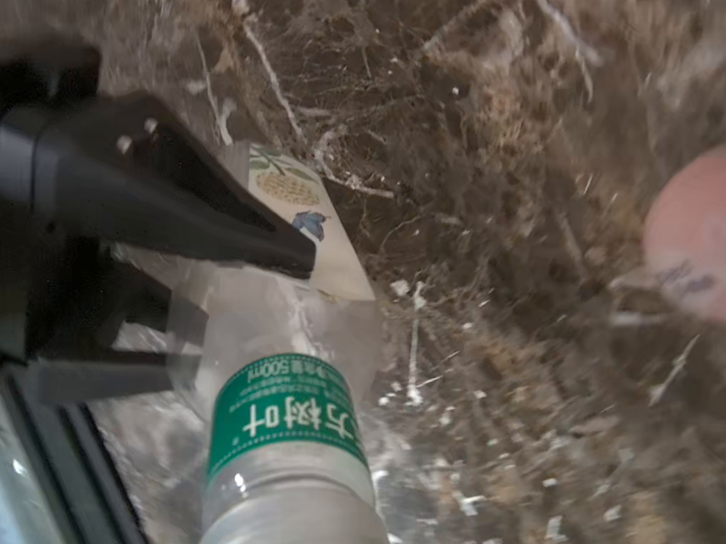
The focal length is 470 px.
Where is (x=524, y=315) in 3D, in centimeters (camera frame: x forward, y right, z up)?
(25.6, 8.2, -2.3)

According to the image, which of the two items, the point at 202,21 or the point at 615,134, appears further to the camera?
the point at 202,21

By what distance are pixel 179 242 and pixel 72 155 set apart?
0.032m

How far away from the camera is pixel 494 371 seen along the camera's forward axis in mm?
254

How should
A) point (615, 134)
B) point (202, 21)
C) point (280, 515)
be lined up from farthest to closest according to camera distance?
point (202, 21) > point (615, 134) > point (280, 515)

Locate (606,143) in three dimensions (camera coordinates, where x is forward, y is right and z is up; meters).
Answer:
(0.262, 0.119, 0.058)

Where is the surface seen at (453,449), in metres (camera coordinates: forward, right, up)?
(0.251, 0.048, -0.090)

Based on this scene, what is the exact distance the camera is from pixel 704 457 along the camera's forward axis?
9.19 inches

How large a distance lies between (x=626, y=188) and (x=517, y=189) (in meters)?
0.050

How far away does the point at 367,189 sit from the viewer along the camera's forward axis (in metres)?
0.280

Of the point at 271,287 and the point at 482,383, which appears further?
the point at 482,383

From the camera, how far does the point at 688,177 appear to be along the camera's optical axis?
21.4 centimetres

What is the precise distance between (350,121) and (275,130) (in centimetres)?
4.7

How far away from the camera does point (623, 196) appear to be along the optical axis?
25.7 centimetres

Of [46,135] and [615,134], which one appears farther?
[615,134]

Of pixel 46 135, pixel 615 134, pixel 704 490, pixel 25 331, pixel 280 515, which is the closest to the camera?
pixel 280 515

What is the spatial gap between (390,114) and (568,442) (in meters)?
0.191

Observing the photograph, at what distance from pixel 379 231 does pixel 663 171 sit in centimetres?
13.9

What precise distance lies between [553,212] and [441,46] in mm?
107

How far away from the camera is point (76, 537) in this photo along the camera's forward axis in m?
0.281

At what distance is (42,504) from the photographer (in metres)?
0.287

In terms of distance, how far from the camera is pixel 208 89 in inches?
12.12

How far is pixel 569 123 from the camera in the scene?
26.6 cm
